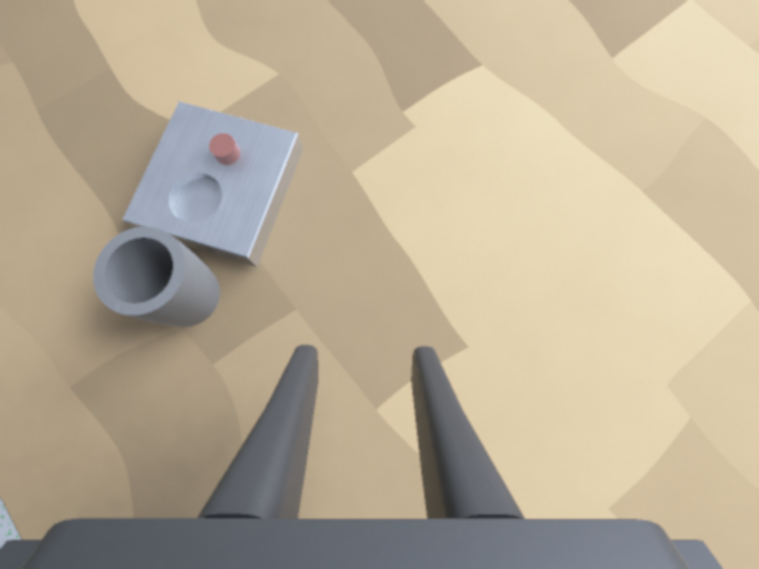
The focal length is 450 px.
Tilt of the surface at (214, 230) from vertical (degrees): 90
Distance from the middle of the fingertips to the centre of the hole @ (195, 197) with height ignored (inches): 5
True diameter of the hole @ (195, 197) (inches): 1
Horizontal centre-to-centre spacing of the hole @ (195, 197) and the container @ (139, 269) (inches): 2
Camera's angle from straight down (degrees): 14
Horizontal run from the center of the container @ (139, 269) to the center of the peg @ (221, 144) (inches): 3
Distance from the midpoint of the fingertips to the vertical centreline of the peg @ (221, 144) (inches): 5
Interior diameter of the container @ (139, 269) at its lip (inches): 1
